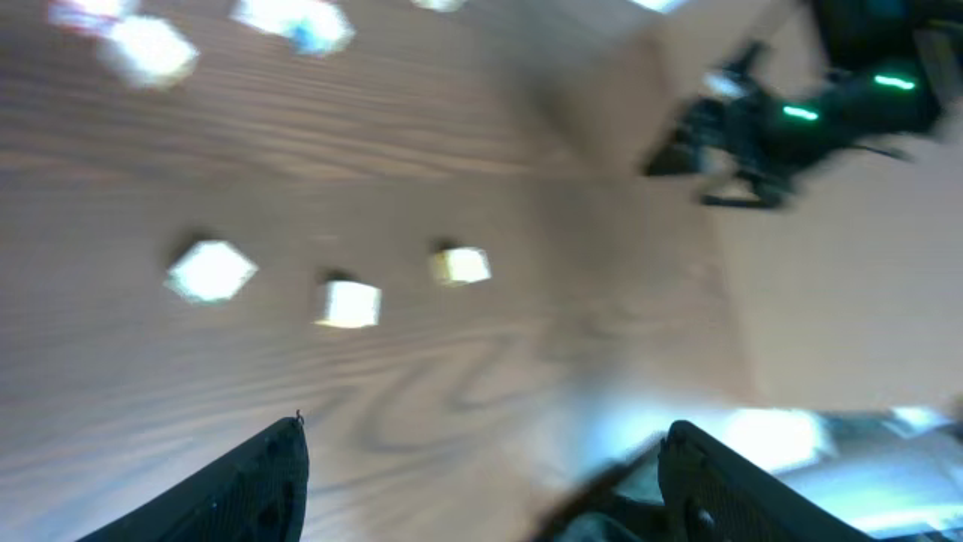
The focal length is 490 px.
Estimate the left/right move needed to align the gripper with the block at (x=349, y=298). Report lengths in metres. 0.106 metres to the left.
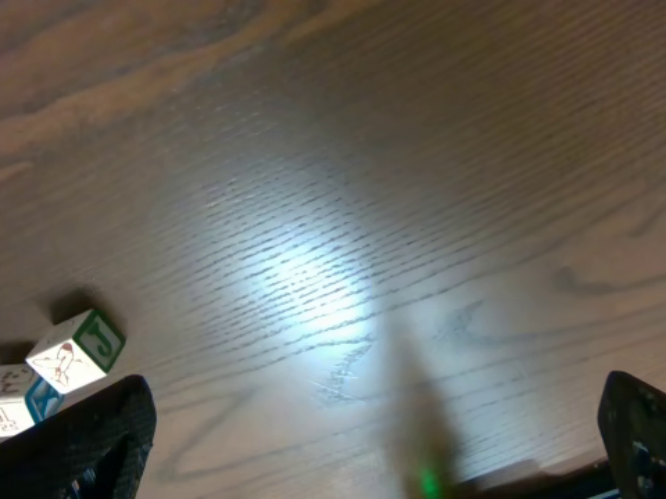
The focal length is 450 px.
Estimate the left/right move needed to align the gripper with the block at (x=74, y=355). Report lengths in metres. 0.159 metres to the left.
